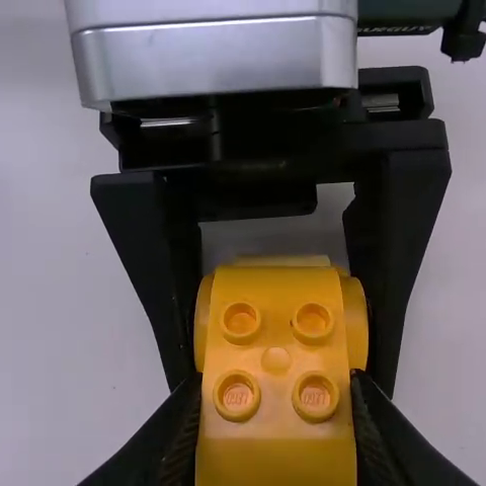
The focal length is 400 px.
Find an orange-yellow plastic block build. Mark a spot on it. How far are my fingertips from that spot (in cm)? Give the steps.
Where the fingertips would meet: pixel (275, 393), depth ≈ 9.5 cm
Orange-yellow plastic block build: pixel (281, 323), depth ≈ 9.2 cm
Forward = object depth - fingertip depth = 9.2 - 9.5 = -0.3 cm
Right of the fingertips ≈ 0.1 cm
Down from the fingertips ≈ -1.7 cm
Straight-line distance = sqrt(forward^2 + right^2 + down^2) = sqrt((-0.3)^2 + 0.1^2 + (-1.7)^2) = 1.7 cm
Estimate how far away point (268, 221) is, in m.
0.19
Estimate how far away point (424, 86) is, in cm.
11.7
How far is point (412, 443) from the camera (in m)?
0.06
